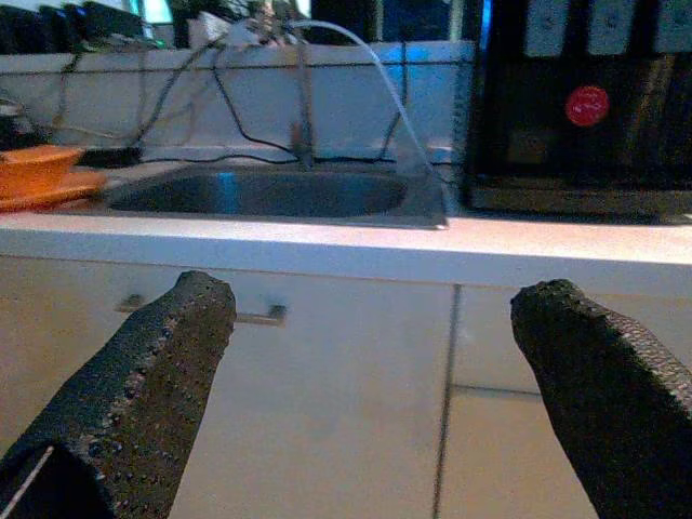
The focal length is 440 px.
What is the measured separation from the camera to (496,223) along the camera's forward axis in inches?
19.31

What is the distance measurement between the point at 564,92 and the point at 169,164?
77.0 centimetres

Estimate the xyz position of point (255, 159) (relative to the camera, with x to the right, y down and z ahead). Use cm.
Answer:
(-19.6, -20.4, 93.1)

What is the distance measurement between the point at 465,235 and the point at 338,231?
0.429 ft

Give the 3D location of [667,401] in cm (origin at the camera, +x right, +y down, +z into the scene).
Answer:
(4.5, 2.1, 6.1)

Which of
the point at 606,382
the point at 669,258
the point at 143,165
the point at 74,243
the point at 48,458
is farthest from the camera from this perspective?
the point at 143,165

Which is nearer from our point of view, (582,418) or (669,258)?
(582,418)

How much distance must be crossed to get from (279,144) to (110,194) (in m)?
0.357

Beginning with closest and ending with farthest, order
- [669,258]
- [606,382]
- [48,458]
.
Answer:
[48,458] < [606,382] < [669,258]

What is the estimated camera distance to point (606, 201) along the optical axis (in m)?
0.482

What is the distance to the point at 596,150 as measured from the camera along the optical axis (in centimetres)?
50.0

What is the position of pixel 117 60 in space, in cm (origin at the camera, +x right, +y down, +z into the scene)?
(-48.7, -41.2, 91.5)

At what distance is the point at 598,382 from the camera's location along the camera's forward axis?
74 mm

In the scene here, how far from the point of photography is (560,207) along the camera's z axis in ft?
1.619

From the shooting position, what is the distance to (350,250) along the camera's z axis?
1.372 ft

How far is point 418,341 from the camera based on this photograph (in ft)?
1.459

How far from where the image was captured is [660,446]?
0.204 feet

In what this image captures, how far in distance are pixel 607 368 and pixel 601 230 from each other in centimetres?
45.7

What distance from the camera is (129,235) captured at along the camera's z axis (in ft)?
1.493

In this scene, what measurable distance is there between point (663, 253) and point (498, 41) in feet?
0.900

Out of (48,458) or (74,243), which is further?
(74,243)

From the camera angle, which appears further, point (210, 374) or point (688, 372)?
point (210, 374)

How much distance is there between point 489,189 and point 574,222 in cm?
10.2
